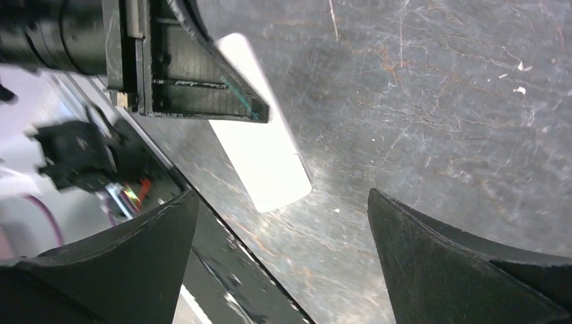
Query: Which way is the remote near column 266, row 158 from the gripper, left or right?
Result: The answer is left.
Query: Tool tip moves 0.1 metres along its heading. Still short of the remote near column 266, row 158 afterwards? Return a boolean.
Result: False
